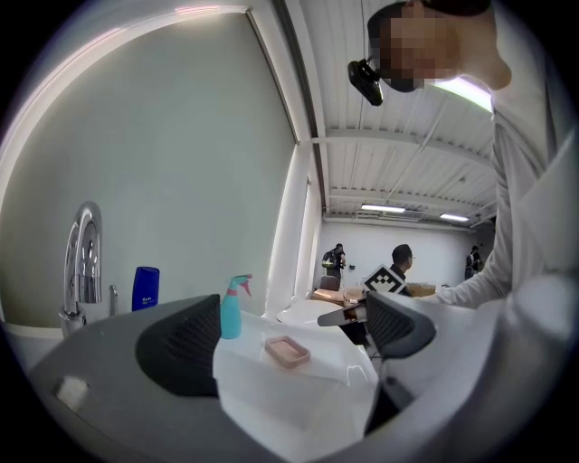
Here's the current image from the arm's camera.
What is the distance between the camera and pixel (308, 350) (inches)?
I'd estimate 12.6 in.
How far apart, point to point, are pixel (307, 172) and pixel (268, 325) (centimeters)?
About 166.8 cm, straight-line.
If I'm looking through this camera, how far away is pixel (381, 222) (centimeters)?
Roughly 355.4 cm.
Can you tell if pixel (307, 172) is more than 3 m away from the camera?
No.
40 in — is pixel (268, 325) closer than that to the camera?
Yes.
